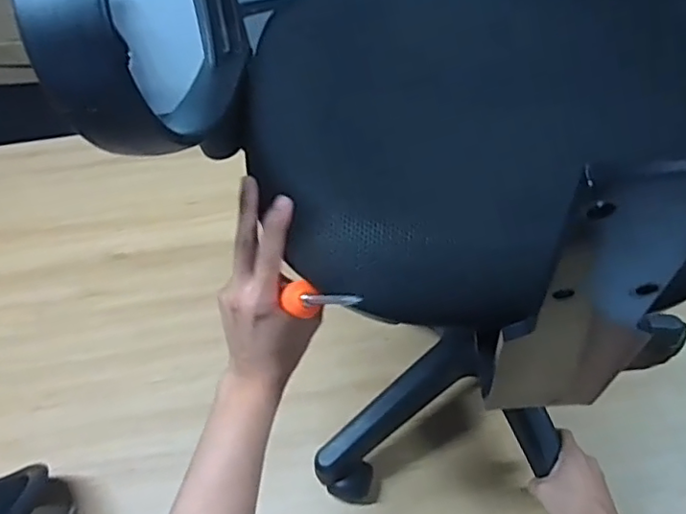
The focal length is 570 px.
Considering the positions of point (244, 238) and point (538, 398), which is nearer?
point (244, 238)

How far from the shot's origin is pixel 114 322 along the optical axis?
1014 mm

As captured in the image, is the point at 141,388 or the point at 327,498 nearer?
the point at 327,498

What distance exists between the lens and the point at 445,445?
76.1 cm

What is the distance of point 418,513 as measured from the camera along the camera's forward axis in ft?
2.365

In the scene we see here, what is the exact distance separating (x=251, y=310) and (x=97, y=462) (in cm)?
52.4

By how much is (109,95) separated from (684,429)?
813 mm

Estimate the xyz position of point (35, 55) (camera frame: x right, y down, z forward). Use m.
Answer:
(-0.162, -0.107, 0.338)

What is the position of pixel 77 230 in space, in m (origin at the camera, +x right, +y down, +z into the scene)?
(-0.497, -0.045, 1.174)

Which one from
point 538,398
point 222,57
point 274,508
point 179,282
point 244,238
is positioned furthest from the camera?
point 179,282

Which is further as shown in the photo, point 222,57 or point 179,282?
point 179,282

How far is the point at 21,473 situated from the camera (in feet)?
2.529

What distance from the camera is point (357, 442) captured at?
2.282 ft

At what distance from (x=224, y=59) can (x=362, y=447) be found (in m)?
0.460

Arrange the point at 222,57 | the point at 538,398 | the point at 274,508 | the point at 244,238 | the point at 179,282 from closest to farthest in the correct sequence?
the point at 244,238 < the point at 222,57 < the point at 538,398 < the point at 274,508 < the point at 179,282

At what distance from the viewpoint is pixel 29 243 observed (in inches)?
45.95

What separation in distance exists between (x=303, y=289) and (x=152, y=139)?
0.477 feet

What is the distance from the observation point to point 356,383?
0.801 meters

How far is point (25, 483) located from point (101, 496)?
93 mm

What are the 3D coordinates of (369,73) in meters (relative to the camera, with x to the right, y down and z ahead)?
(0.029, -0.172, 0.554)

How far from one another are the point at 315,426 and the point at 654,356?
48.9 cm

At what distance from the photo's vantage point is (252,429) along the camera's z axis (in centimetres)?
45.5

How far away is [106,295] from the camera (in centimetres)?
104.7
